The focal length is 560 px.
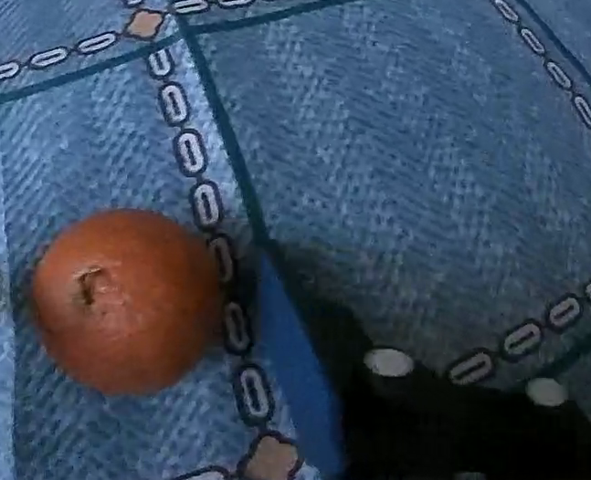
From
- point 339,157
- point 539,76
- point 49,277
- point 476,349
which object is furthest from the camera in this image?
point 539,76

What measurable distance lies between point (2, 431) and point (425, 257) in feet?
0.344

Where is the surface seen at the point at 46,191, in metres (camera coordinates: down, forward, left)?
(-0.012, 0.135, 0.064)

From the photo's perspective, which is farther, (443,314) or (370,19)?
(370,19)

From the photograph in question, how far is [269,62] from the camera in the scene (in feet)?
0.521

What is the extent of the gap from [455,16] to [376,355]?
0.443 feet

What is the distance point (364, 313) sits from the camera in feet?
0.421

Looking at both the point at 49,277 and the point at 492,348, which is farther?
the point at 492,348

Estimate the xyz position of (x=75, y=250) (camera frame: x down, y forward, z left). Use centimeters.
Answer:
(0.3, 10.2, 4.1)

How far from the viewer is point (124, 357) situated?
0.099 m

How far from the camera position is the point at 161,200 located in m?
0.139

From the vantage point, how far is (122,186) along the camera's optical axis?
0.140 metres

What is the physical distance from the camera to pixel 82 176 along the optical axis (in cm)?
13.9

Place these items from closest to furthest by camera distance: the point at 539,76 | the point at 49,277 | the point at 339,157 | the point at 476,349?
the point at 49,277, the point at 476,349, the point at 339,157, the point at 539,76

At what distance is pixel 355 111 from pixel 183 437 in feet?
0.313

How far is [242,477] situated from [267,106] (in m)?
0.095

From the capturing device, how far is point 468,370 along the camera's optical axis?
4.88 inches

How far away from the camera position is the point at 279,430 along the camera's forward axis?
0.116 metres

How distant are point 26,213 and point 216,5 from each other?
0.293ft

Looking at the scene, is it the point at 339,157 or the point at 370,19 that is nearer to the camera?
the point at 339,157

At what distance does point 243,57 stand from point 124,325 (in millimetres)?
93

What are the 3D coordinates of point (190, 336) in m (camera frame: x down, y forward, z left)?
(0.018, 0.105, 0.019)

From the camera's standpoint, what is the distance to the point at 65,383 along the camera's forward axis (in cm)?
11.7
